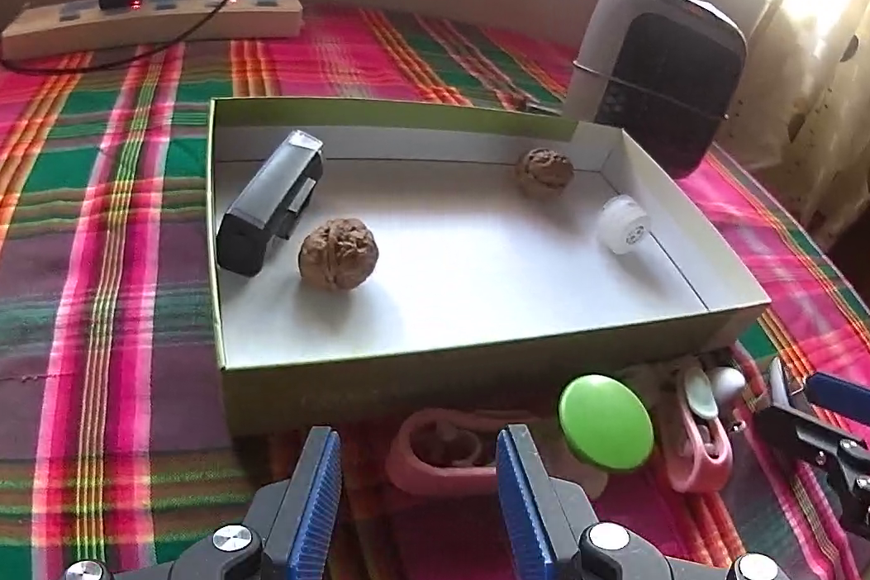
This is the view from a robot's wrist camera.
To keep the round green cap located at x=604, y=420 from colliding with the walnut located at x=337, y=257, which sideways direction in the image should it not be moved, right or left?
left

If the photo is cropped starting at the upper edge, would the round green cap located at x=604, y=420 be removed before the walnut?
no

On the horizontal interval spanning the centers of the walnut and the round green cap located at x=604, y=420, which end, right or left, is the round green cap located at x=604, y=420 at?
right

